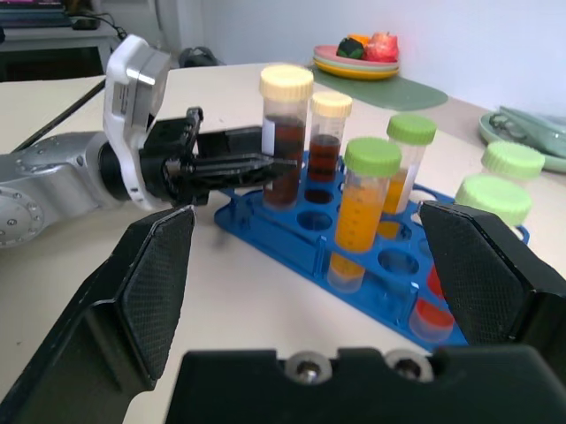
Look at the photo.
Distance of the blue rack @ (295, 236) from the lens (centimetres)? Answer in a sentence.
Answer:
In this image, the depth of the blue rack @ (295, 236) is roughly 27.6 cm.
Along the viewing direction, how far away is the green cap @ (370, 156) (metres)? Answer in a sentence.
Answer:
The distance between the lens and the green cap @ (370, 156) is 0.215 m.
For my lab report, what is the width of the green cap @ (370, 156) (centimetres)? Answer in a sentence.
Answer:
Side to side, the width of the green cap @ (370, 156) is about 3.4 cm.
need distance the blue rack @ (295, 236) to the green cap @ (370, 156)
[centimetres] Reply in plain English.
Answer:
Straight-line distance, the blue rack @ (295, 236) to the green cap @ (370, 156): 9.1 cm.
